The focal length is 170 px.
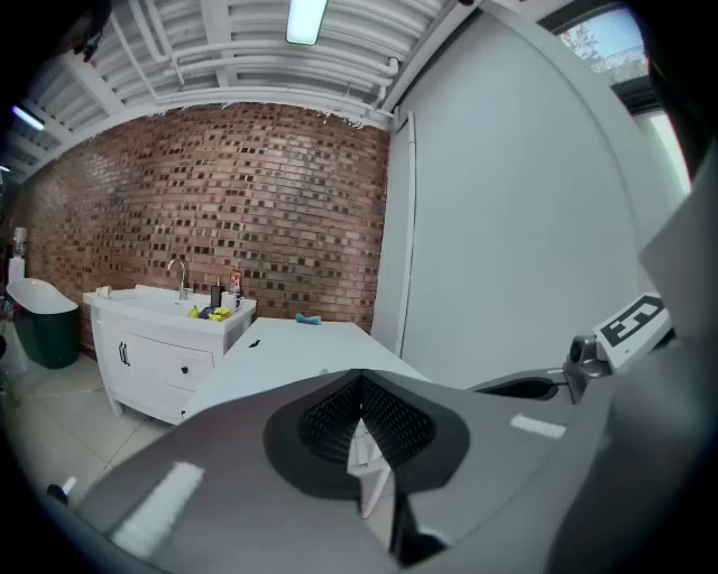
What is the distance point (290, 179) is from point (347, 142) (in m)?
0.593

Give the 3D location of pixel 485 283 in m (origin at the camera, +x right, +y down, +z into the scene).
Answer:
(0.429, -0.010, 0.500)

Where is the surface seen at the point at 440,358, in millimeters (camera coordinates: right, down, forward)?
(341, 305, 642)

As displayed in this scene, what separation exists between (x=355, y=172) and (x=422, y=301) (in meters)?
1.105

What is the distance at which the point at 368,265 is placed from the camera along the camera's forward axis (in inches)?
49.46

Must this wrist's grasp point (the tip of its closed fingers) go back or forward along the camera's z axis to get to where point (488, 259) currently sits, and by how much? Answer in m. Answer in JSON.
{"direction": "forward", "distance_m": 0.382}

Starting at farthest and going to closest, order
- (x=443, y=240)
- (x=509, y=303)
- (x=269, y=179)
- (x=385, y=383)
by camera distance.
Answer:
(x=269, y=179) → (x=443, y=240) → (x=509, y=303) → (x=385, y=383)

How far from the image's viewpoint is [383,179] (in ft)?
4.149

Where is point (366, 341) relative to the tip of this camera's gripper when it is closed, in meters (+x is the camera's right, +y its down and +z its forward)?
(0.025, 0.207, 0.662)

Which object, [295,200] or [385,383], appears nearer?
[385,383]

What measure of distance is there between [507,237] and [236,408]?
0.675 metres

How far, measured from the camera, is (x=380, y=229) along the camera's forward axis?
1.276 meters

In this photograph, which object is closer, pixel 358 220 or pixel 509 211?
pixel 509 211

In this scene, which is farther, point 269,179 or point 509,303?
point 269,179

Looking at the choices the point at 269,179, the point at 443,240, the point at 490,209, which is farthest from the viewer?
the point at 269,179

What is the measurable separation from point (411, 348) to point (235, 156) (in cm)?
174.6

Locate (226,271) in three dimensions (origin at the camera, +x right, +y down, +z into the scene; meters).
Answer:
(-0.878, -0.094, 0.949)

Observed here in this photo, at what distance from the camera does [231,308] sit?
31.59 inches

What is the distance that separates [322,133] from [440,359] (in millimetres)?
1737

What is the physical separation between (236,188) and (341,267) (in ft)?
3.109

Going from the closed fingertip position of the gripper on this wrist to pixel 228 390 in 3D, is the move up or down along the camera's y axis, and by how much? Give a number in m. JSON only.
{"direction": "down", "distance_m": 0.176}

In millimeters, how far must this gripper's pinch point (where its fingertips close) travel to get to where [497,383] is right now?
130

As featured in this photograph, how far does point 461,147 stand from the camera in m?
0.577

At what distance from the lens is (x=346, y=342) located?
0.726 metres

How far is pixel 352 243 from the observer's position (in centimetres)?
120.9

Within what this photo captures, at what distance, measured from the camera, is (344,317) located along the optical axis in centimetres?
121.5

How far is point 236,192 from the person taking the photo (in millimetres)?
932
